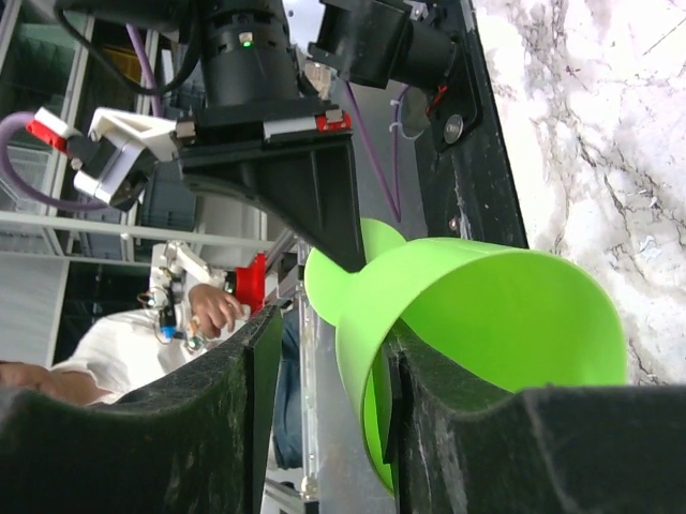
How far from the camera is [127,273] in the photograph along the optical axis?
2.672 m

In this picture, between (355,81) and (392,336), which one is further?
(355,81)

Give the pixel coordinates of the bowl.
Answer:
(505, 321)

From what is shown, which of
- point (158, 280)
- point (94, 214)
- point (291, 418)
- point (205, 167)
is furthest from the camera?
point (94, 214)

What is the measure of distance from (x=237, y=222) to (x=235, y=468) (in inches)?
87.45

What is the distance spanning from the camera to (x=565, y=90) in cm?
32.5

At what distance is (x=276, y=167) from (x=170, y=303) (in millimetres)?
932

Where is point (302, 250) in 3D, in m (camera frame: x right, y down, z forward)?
(-0.088, -0.019, 0.878)

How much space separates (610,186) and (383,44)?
24.1cm

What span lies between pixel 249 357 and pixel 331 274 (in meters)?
0.171

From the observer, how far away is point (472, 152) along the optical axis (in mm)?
419

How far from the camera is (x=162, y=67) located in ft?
7.631

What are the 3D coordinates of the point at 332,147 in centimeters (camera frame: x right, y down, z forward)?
(-0.7, -6.5, 24.7)

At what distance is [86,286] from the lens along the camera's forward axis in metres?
2.548

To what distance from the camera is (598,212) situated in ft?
0.956

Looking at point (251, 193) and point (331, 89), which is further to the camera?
point (331, 89)

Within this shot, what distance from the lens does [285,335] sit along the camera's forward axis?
3.820ft

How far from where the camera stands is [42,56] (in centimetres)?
203.9
